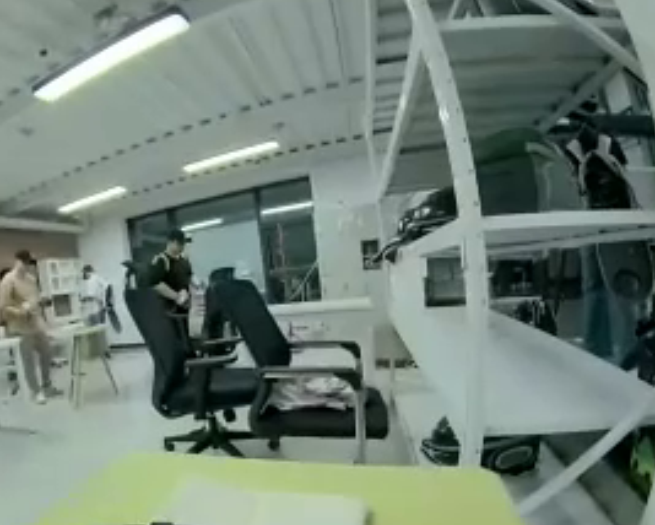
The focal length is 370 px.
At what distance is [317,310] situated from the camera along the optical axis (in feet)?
7.94

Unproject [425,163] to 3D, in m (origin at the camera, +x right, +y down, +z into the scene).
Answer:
(0.470, -0.463, 1.914)

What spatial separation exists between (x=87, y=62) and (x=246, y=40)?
1.39 metres

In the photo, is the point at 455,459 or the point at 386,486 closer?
the point at 386,486

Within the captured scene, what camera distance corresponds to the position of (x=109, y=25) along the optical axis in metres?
1.75

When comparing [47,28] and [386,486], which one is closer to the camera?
[386,486]

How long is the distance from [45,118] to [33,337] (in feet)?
7.43

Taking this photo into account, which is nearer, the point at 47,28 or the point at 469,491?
the point at 469,491

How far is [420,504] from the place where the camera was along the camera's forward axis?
0.44 metres

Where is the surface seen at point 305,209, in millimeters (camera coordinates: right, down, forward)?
(-289, -739, 5512)

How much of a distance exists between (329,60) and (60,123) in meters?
2.72

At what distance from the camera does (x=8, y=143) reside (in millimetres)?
3029

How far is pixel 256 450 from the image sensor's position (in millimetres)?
1902

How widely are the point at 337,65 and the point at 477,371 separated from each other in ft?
11.91

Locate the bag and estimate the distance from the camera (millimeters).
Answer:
(275, 513), 389 millimeters

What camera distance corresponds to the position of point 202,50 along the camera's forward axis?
2906mm

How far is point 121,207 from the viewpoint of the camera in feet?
16.68

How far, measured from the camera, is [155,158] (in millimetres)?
4509
